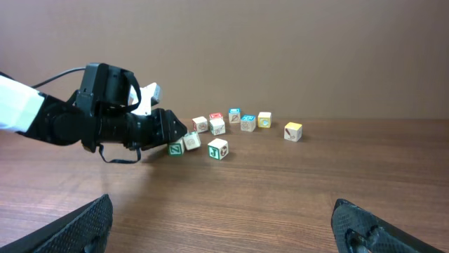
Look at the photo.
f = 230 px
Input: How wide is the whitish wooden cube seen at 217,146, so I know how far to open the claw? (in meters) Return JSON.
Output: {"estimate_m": 0.040}
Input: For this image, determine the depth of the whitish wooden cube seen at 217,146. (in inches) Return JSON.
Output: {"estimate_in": 18.0}
